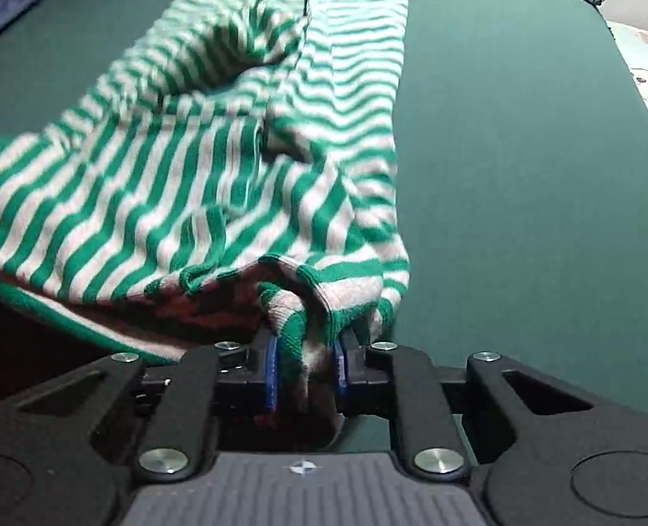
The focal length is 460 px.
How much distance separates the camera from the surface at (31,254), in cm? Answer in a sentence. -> In this image, the depth of the surface at (31,254) is roughly 19.6 cm.
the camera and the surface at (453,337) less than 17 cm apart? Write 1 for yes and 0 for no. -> 0
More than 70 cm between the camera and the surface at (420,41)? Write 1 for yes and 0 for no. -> 0
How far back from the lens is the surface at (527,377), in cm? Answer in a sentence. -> The distance from the camera to the surface at (527,377) is 8.2 cm.
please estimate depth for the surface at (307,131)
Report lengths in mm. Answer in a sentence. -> Along the camera's viewing axis, the surface at (307,131) is 263 mm out.
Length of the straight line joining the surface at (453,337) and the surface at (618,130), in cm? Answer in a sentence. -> The surface at (453,337) and the surface at (618,130) are 23.2 cm apart.
